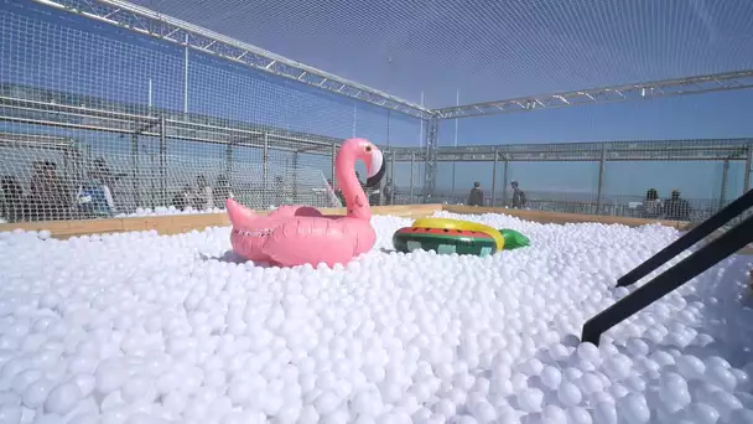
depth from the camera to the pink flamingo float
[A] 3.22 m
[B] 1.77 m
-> A
